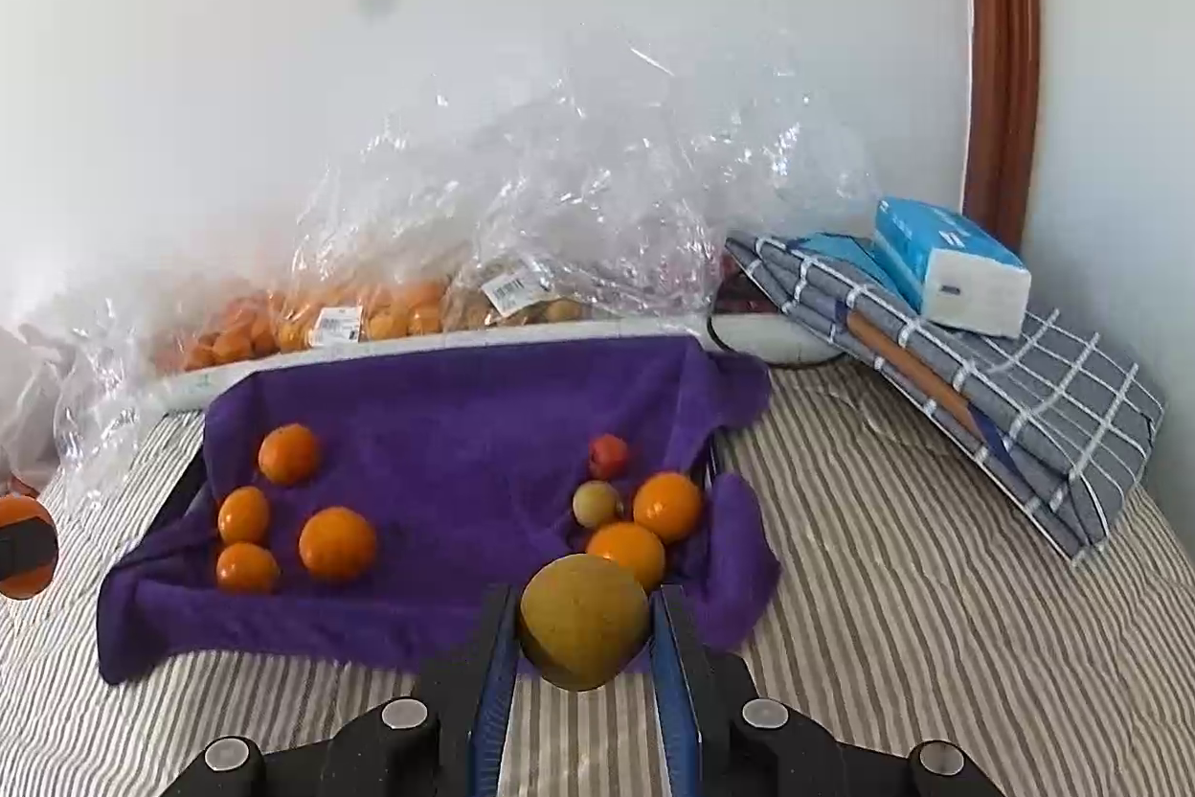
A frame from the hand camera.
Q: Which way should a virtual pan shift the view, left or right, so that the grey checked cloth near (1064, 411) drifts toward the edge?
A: Left
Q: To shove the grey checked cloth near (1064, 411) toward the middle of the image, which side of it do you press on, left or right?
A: Right
